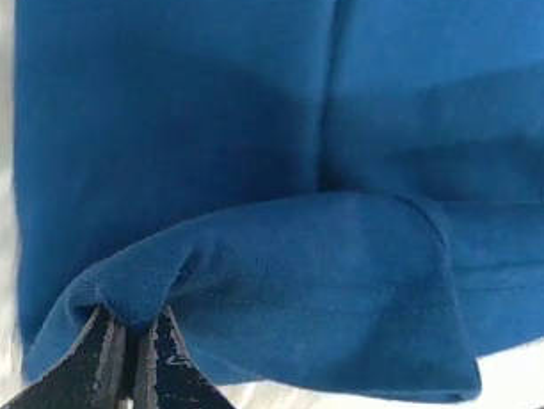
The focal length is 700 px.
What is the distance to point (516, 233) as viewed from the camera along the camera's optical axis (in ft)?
0.66

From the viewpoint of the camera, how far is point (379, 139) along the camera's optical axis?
0.23 meters

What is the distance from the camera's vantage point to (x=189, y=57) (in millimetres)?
185

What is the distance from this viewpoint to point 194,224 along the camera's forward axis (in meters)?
0.17

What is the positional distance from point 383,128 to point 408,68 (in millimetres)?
20

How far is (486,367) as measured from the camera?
0.33 meters

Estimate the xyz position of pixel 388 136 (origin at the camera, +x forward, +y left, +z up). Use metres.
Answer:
(0.232, -0.036, 0.022)

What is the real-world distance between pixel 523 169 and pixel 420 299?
10.4 centimetres

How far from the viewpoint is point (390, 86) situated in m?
0.22

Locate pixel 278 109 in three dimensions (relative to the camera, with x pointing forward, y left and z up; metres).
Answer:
(0.205, -0.001, 0.027)

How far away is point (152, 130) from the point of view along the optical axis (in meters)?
0.19

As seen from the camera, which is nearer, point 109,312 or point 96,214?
point 109,312

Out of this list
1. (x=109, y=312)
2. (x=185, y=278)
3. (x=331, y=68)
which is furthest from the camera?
(x=331, y=68)

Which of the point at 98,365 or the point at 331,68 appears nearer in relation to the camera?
the point at 98,365

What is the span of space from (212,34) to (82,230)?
0.06 metres

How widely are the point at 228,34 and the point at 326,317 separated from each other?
7.8 cm

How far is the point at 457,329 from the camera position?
18.7 cm

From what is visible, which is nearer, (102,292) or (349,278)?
(102,292)

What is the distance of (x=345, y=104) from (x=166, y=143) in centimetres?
5.8

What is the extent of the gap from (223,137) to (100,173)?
0.122 ft

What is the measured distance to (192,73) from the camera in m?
0.19

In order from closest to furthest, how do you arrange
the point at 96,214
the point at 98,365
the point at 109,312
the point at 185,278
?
the point at 98,365 < the point at 109,312 < the point at 185,278 < the point at 96,214

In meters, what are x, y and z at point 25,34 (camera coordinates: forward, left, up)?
(0.161, 0.059, 0.041)
